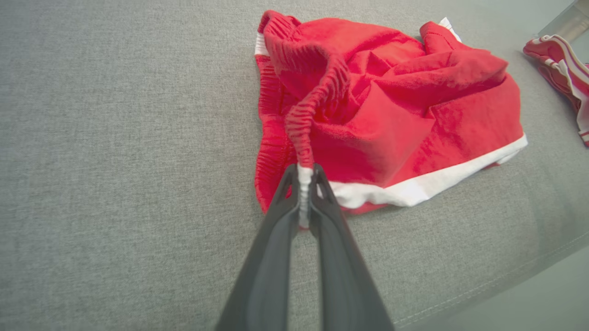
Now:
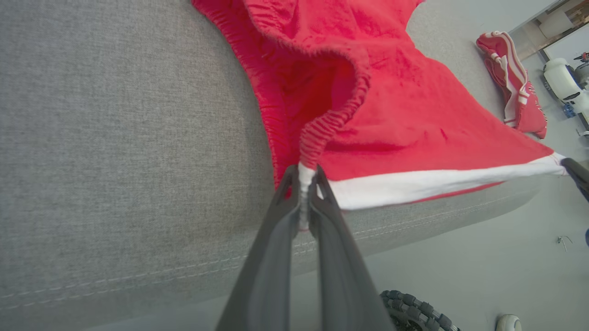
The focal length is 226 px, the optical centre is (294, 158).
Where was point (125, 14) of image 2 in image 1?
[180, 133]
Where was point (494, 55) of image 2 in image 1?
[549, 61]
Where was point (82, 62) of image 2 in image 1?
[151, 188]
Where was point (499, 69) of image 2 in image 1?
[558, 75]
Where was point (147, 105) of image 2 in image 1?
[207, 216]
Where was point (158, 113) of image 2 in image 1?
[218, 221]
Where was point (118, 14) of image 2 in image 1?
[174, 135]
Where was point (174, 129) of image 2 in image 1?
[233, 234]
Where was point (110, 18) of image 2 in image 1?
[169, 141]
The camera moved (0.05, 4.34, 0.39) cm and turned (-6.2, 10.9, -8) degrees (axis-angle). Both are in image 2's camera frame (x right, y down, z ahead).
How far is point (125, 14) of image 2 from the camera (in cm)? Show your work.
Match in image 1: (180, 133)
Lens distortion: too large to triangulate
Estimated depth ≈ 13.5 cm
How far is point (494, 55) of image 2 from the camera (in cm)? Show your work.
Match in image 1: (549, 61)
Lens distortion: too large to triangulate
Estimated depth ≈ 37.7 cm
